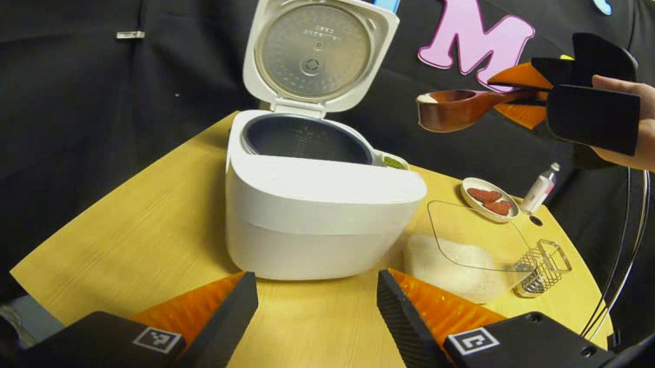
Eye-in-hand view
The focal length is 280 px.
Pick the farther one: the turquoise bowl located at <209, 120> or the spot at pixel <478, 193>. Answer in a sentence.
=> This photo doesn't show any turquoise bowl.
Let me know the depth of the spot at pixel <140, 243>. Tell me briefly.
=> Close to 315 millimeters.
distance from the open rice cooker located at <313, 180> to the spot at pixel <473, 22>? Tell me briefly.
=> ~779 millimeters
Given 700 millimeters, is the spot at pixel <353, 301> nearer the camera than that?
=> yes
